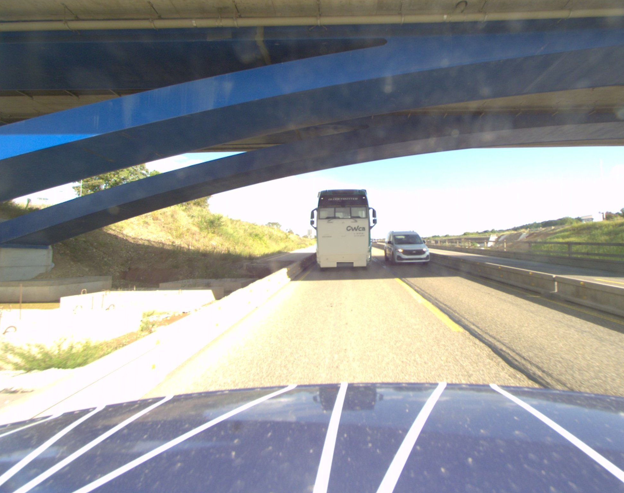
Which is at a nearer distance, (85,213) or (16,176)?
(16,176)

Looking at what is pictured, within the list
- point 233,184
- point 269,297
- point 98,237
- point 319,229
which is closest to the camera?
point 269,297

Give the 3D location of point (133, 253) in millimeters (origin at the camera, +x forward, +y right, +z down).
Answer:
(21845, -12152, 438)

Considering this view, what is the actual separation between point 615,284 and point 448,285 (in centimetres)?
535

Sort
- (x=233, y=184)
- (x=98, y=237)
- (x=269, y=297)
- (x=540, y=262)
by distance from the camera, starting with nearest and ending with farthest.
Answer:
(x=269, y=297) → (x=233, y=184) → (x=540, y=262) → (x=98, y=237)

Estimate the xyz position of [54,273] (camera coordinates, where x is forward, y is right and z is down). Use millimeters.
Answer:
(15476, -12108, 1264)

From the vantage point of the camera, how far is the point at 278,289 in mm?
8932

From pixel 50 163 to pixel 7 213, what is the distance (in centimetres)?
1474

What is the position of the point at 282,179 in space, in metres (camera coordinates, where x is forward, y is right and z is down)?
(14.34, -1.34, -3.25)

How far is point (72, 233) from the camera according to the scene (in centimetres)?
1479

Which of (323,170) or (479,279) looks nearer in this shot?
(479,279)

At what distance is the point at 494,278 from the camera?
8679 mm

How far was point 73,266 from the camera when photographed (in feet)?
55.7

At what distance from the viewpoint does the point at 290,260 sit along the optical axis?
22.0 meters

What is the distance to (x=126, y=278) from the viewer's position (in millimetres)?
18322

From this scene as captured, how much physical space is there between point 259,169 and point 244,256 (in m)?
11.5

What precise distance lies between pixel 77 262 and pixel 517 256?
27.1m

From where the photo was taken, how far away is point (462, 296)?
7.42 metres

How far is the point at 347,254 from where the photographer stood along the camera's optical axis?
12.6 metres

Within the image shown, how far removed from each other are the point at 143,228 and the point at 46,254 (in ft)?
33.2

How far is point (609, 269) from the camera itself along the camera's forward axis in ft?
38.2

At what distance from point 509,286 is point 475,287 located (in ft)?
3.01
